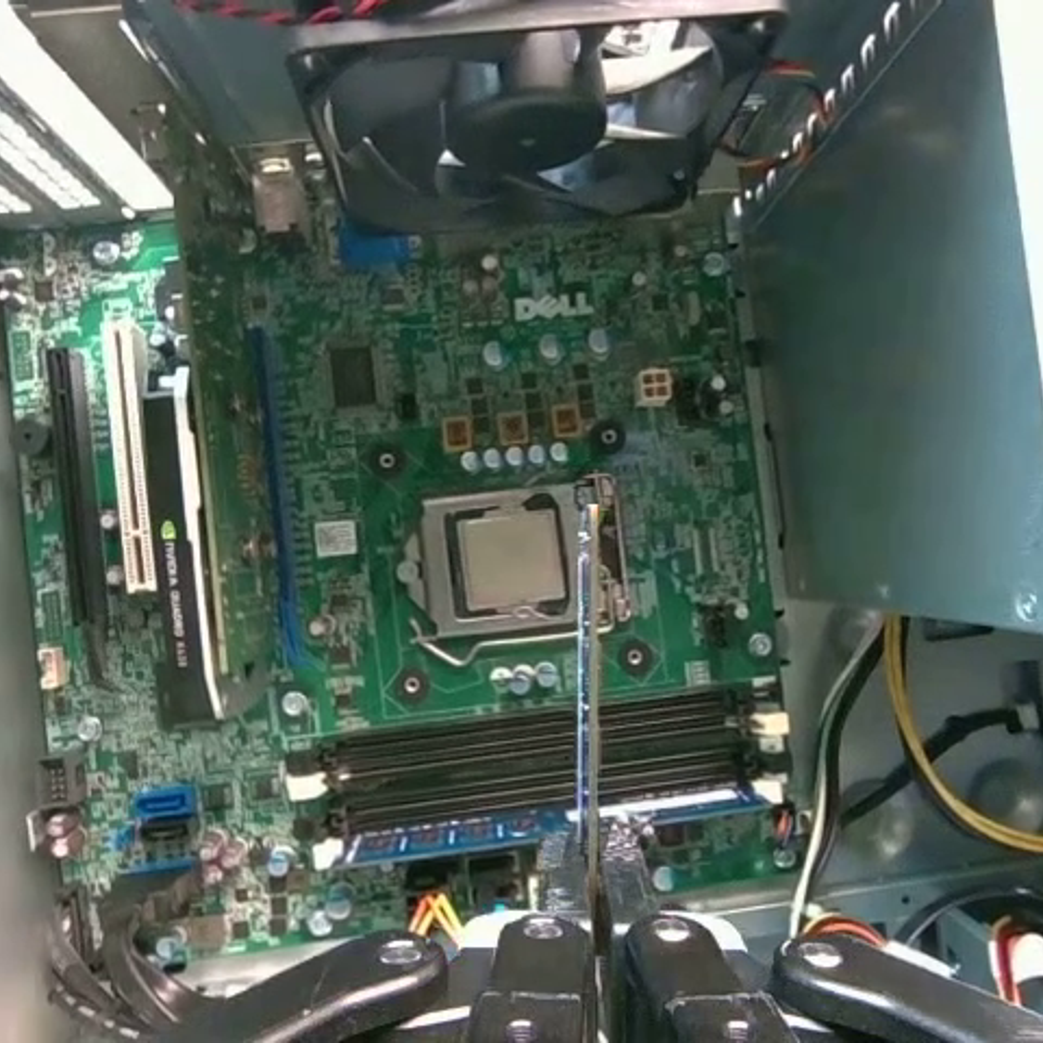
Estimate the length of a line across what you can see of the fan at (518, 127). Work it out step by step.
True size ≈ 9.4 cm
Endpoints: (320, 143), (736, 111)
Apparent size = sqrt((736 - 320)^2 + (143 - 111)^2) = 417 px
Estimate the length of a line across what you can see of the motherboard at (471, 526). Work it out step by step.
True size ≈ 24.4 cm
Endpoints: (30, 568), (761, 499)
Apparent size = sqrt((761 - 30)^2 + (568 - 499)^2) = 734 px
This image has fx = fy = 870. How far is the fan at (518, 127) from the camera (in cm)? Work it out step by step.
Distance = focal length * true size / apparent size = 870 * 9.4 / 417 = 19.6 cm
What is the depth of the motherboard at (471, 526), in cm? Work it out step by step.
Distance = focal length * true size / apparent size = 870 * 24.4 / 734 = 28.9 cm
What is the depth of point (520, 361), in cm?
29.3
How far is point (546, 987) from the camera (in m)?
0.093
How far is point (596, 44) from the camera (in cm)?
18.2
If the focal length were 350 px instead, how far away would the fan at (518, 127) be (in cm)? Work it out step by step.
Distance = focal length * true size / apparent size = 350 * 9.4 / 417 = 7.9 cm
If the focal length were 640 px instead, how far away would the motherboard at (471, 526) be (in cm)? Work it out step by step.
Distance = focal length * true size / apparent size = 640 * 24.4 / 734 = 21.3 cm
